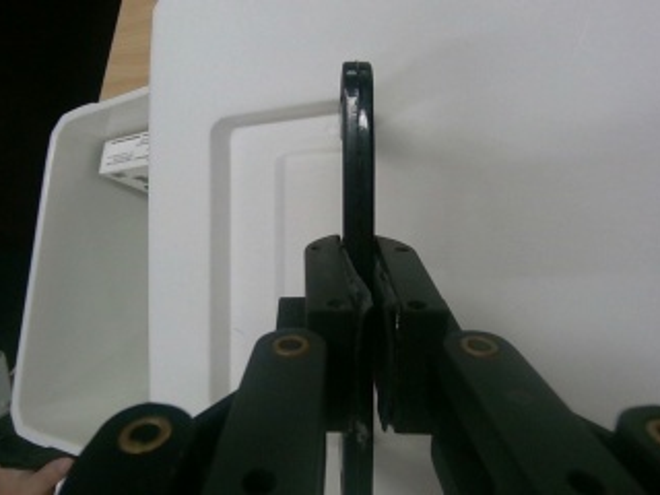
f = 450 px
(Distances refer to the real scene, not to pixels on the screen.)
straight-line distance the spot at pixel (36,126) to the spot at pixel (130,281): 99.3 centimeters
3D distance between the spot at pixel (64,322) and the spot at pixel (62,151): 13.5 centimeters
depth of the spot at pixel (118,182): 38.4 centimeters
the spot at pixel (97,262) z-depth: 36.9 centimeters
range to the spot at pixel (64,322): 34.4 centimeters
